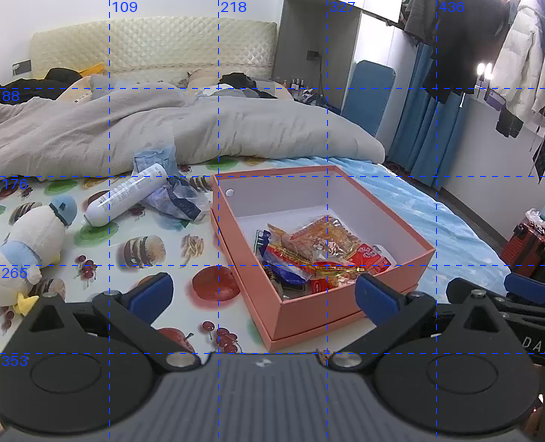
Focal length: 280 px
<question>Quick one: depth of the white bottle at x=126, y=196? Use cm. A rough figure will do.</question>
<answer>I'd estimate 56 cm.</answer>
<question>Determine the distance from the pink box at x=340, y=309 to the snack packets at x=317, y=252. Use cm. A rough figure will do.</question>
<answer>My estimate is 14 cm.</answer>
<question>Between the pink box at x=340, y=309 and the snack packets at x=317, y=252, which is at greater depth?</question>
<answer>I'd go with the snack packets.</answer>
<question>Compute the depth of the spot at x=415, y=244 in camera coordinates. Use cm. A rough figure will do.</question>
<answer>Estimated at 47 cm.</answer>
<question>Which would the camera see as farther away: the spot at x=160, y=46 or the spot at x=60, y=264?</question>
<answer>The spot at x=160, y=46 is deeper.</answer>
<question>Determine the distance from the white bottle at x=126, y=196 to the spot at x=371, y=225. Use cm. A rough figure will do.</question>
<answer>Close to 54 cm.</answer>
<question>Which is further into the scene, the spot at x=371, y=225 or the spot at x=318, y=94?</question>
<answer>The spot at x=318, y=94 lies farther out.</answer>
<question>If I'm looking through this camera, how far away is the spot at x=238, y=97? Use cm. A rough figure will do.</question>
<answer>Somewhere near 117 cm.</answer>
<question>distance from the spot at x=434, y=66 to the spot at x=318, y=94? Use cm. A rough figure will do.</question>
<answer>About 107 cm apart.</answer>
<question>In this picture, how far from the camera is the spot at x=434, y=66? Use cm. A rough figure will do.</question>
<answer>Its depth is about 112 cm.</answer>
